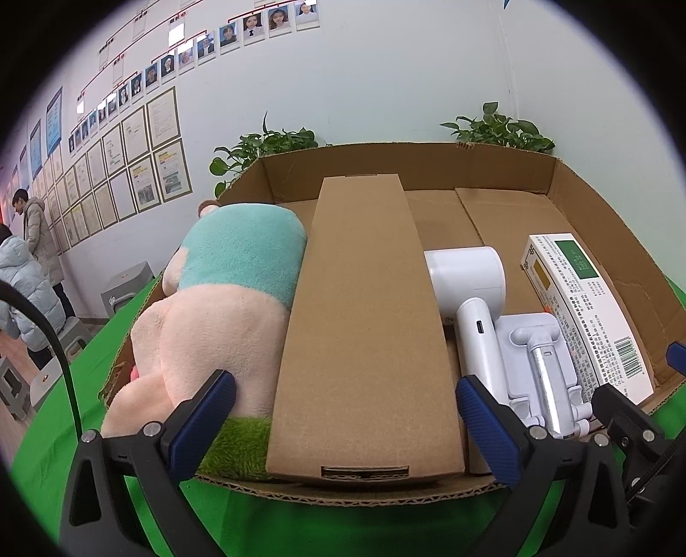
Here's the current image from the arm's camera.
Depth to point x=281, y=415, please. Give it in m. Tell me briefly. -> Its depth is about 0.099 meters.
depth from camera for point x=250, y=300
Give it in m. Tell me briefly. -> Close to 0.131 meters.
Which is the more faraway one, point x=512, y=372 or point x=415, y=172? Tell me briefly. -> Point x=415, y=172, it's more distant.
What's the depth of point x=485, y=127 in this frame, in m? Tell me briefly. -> I'd say 0.823 meters.
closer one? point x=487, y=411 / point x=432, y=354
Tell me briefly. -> It's point x=487, y=411.
